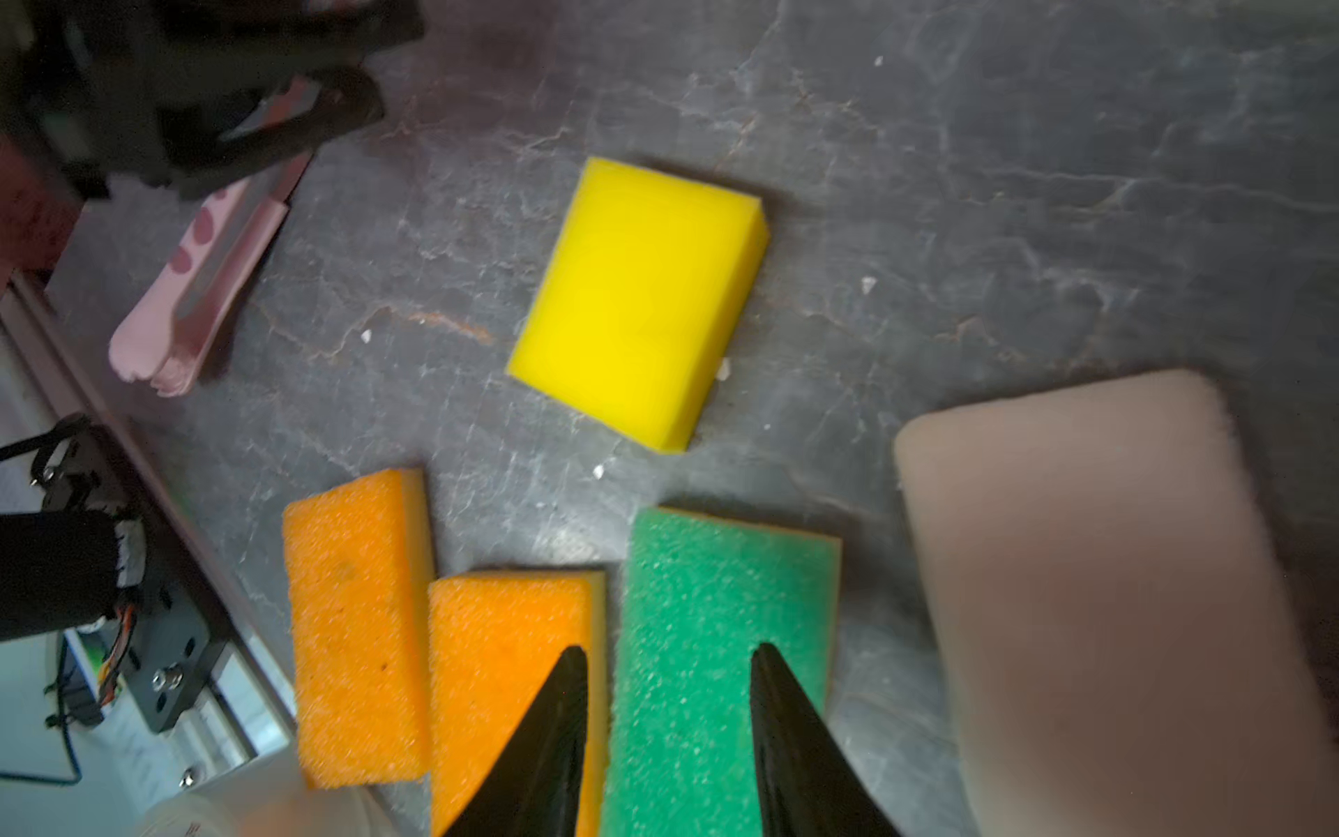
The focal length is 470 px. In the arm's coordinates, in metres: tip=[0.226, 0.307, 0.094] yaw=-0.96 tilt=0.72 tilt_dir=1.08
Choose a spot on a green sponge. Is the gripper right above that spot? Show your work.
Green sponge: at (727, 585)
Where the gripper would land: (726, 604)
Gap right in the picture ≈ 0.001 m
Gap up in the picture ≈ 0.004 m
Picture right, in the arm's axes = (cos(yaw), sin(yaw)) = (cos(-0.96), sin(-0.96)) = (0.574, -0.819)
Picture up, in the arm's axes = (-sin(yaw), cos(yaw)) = (0.819, 0.574)
Move = gap right × picture right + gap up × picture up = 0.001 × (0.574, -0.819) + 0.004 × (0.819, 0.574) = (0.004, 0.001) m
Goal = tip + move = (0.226, 0.307) + (0.004, 0.001) = (0.230, 0.308) m
Length of the move = √(0.004² + 0.001²) = 0.004 m
Lined up (within 0.02 m)? 0.004 < 0.02, so yes
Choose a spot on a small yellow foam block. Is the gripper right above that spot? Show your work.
Small yellow foam block: at (657, 257)
Where the gripper would land: (726, 604)
Gap right in the picture ≈ -0.018 m
Gap up in the picture ≈ 0.108 m
Picture right, in the arm's axes = (cos(yaw), sin(yaw)) = (cos(-0.96), sin(-0.96)) = (0.574, -0.819)
Picture up, in the arm's axes = (-sin(yaw), cos(yaw)) = (0.819, 0.574)
Move = gap right × picture right + gap up × picture up = -0.018 × (0.574, -0.819) + 0.108 × (0.819, 0.574) = (0.078, 0.077) m
Goal = tip + move = (0.226, 0.307) + (0.078, 0.077) = (0.304, 0.384) m
Length of the move = √(0.078² + 0.077²) = 0.110 m
Lined up (within 0.02 m)? 0.110 ≥ 0.02, so no
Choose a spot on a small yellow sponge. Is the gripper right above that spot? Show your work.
Small yellow sponge: at (356, 533)
Where the gripper would land: (726, 604)
Gap right in the picture ≈ -0.166 m
Gap up in the picture ≈ 0.016 m
Picture right, in the arm's axes = (cos(yaw), sin(yaw)) = (cos(-0.96), sin(-0.96)) = (0.574, -0.819)
Picture up, in the arm's axes = (-sin(yaw), cos(yaw)) = (0.819, 0.574)
Move = gap right × picture right + gap up × picture up = -0.166 × (0.574, -0.819) + 0.016 × (0.819, 0.574) = (-0.082, 0.145) m
Goal = tip + move = (0.226, 0.307) + (-0.082, 0.145) = (0.144, 0.452) m
Length of the move = √((-0.082)² + 0.145²) = 0.167 m
Lined up (within 0.02 m)? 0.167 ≥ 0.02, so no
